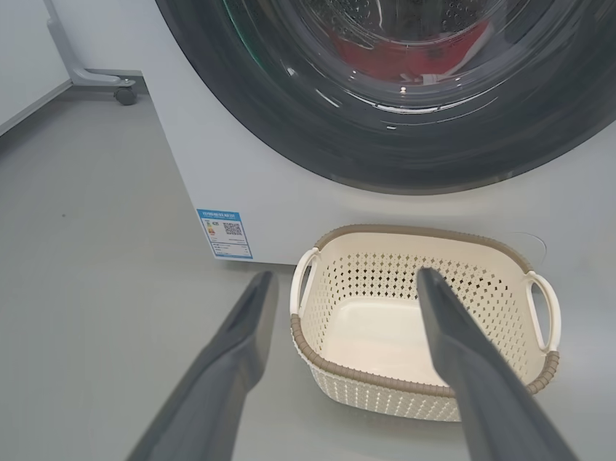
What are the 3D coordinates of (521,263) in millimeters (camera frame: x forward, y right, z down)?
(397, 248, 40)

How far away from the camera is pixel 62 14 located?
0.826 m

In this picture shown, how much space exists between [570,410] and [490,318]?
13.7 centimetres

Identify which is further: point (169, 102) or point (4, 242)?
point (4, 242)

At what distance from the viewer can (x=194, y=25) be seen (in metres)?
0.310

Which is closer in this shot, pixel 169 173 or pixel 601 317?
pixel 601 317

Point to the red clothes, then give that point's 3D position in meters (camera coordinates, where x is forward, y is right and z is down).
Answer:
(413,57), at (0.352, 0.108, -0.177)

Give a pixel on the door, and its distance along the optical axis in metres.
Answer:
(283, 108), 0.342 metres

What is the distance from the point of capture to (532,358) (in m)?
0.354

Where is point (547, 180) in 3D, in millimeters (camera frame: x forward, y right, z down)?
(373, 266, -55)

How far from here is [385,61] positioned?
35.8 centimetres

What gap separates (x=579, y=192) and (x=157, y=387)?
1.814ft

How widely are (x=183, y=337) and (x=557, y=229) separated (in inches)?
20.04

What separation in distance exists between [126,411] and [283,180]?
0.332 m

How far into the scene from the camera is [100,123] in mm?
948

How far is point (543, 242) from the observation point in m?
0.440

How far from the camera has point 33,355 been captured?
1.660 feet

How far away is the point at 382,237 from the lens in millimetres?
451

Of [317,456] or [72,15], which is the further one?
[72,15]
